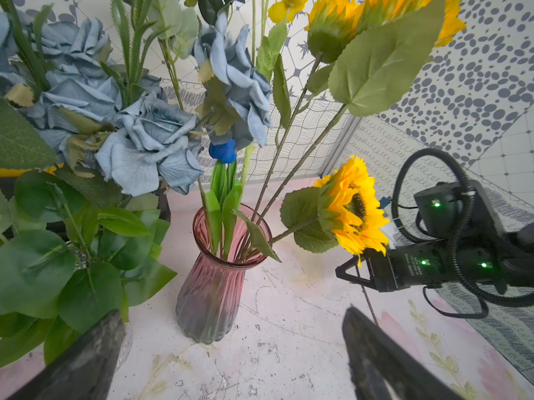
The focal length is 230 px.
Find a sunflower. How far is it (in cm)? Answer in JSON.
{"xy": [352, 192], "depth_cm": 17.7}
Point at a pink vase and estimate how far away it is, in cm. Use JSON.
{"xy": [207, 306], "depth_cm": 31.4}
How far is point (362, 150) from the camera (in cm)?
80.2
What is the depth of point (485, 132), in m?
0.528
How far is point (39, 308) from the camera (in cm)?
16.1
